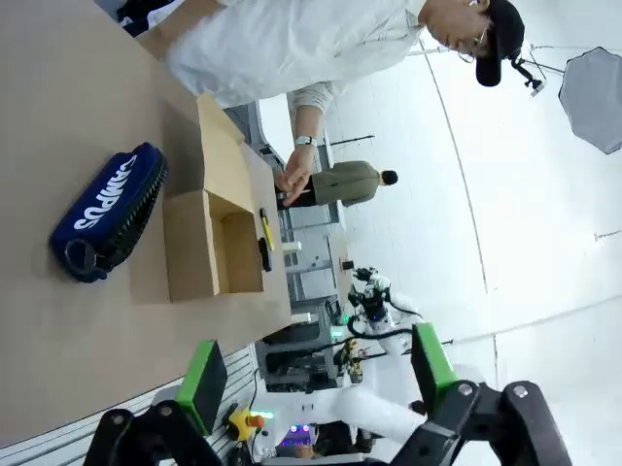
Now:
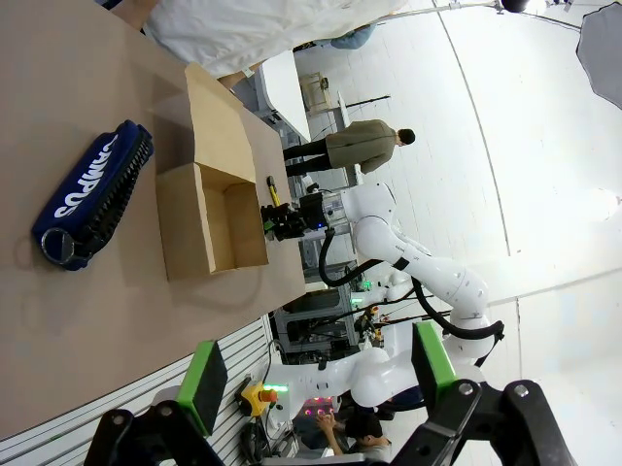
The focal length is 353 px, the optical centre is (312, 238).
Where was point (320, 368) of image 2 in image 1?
[307, 393]
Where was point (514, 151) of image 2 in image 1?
[494, 191]
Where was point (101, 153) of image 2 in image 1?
[118, 172]
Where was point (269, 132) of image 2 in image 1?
[264, 167]
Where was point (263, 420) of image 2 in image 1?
[249, 445]
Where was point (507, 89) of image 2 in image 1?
[489, 130]
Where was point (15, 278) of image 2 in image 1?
[32, 284]
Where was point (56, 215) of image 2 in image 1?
[76, 226]
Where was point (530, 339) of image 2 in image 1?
[507, 375]
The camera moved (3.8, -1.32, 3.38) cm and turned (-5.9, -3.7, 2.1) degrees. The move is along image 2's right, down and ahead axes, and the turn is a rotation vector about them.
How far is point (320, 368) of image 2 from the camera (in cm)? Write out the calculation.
Same point in image 1: (307, 393)
Lens distortion: too large to triangulate
Depth by eye ≈ 102.0 cm
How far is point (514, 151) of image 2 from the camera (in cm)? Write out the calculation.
Same point in image 1: (494, 191)
Lens distortion: too large to triangulate
Depth by eye ≈ 361.5 cm
